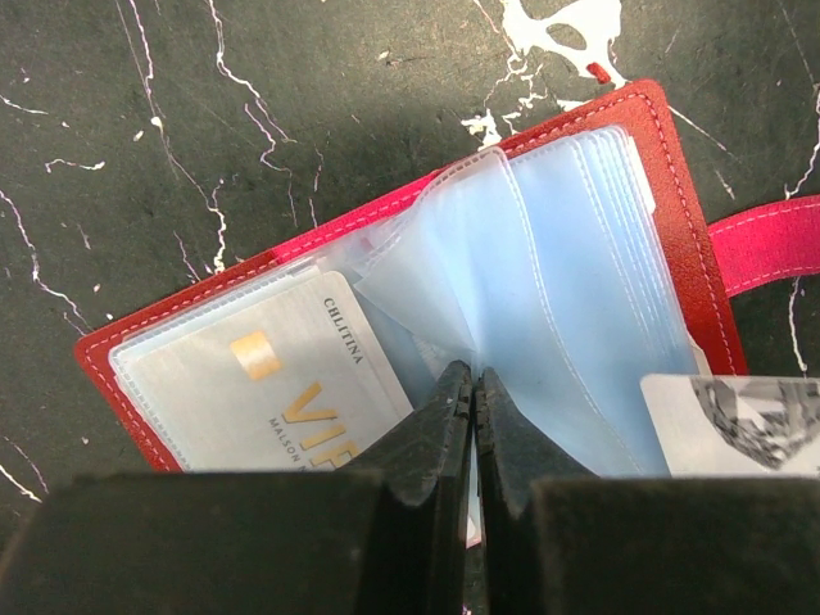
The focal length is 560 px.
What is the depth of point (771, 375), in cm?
16.2
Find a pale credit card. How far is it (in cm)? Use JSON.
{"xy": [261, 384], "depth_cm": 13.6}
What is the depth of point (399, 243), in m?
0.130
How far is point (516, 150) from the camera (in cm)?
13.2
